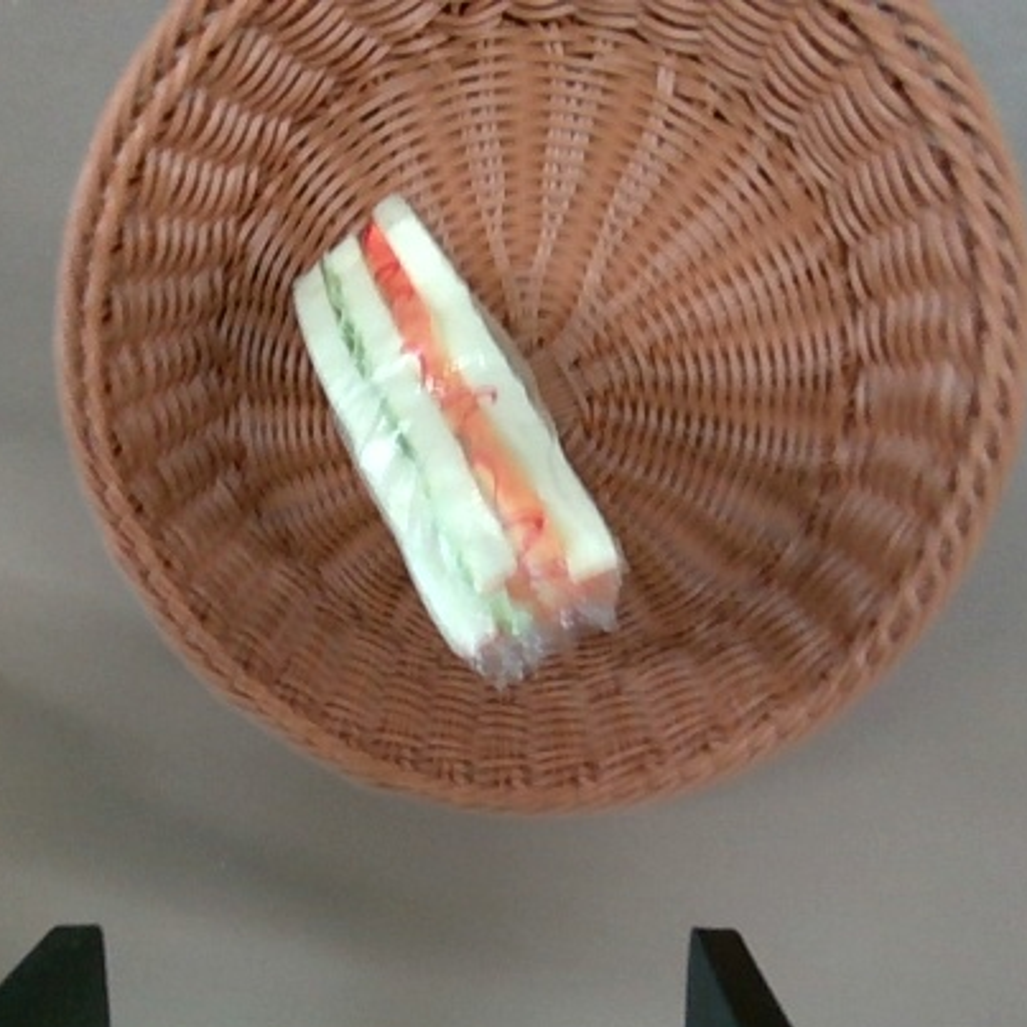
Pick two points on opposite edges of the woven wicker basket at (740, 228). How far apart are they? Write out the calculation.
Actual size ≈ 29.1 cm
Opposite edges: (64, 406), (1023, 406)
Size in pixels = 1023 − 64 = 959 px
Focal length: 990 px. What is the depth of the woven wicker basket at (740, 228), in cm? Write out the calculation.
Depth = focal length × actual size / size in pixels = 990 × 29.1 / 959 = 30.0 cm
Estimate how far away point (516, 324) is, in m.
0.331
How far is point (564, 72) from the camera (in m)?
0.302
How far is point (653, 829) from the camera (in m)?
0.422
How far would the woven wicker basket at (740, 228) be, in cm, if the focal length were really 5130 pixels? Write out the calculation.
Depth = focal length × actual size / size in pixels = 5130 × 29.1 / 959 = 155.7 cm
